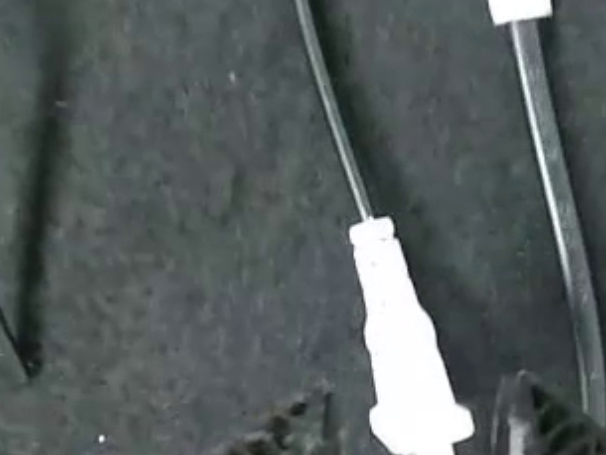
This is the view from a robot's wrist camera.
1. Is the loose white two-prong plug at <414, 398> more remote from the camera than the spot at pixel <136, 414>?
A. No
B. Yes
A
